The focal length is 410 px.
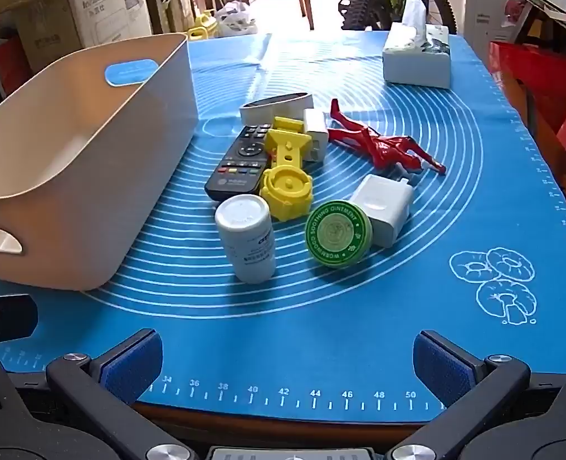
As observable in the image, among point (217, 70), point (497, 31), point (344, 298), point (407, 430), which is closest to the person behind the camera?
point (407, 430)

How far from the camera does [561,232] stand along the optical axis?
0.302 metres

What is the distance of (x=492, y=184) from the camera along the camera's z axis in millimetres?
355

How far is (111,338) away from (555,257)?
0.349 metres

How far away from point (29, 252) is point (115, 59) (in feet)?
0.950

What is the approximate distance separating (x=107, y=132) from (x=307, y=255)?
176mm

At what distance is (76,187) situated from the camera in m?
0.254

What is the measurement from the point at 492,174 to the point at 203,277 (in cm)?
28.2

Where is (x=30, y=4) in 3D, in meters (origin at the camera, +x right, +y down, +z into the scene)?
(-0.715, -0.636, 0.891)

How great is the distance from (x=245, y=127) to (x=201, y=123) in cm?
8.0

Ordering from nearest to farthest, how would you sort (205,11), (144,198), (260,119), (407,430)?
(407,430), (144,198), (260,119), (205,11)

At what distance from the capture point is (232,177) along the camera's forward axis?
36.3cm

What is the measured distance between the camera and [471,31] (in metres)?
1.368

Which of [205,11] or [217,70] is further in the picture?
[205,11]

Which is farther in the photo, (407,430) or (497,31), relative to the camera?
(497,31)

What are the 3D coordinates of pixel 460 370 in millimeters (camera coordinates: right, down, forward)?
(46, 36, 97)

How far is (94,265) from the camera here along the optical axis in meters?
0.296

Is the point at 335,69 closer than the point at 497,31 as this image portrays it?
Yes

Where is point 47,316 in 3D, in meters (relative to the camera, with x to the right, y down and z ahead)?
(-0.196, 0.070, 0.301)

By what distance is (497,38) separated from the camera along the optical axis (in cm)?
133.3

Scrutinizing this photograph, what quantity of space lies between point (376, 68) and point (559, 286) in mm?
406

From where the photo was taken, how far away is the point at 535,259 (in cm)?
28.6

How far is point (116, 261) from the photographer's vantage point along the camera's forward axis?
317mm
